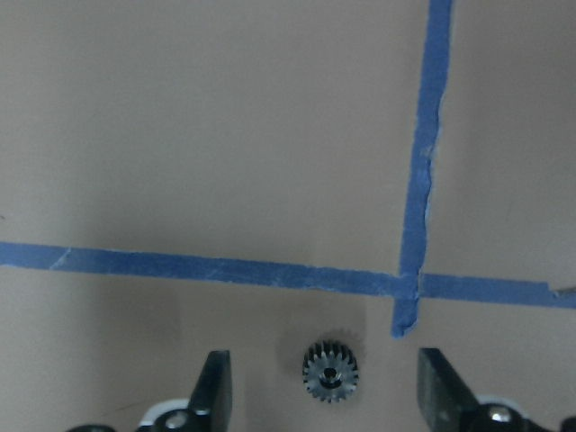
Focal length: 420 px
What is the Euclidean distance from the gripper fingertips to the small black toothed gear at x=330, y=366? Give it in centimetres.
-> 0.7 centimeters
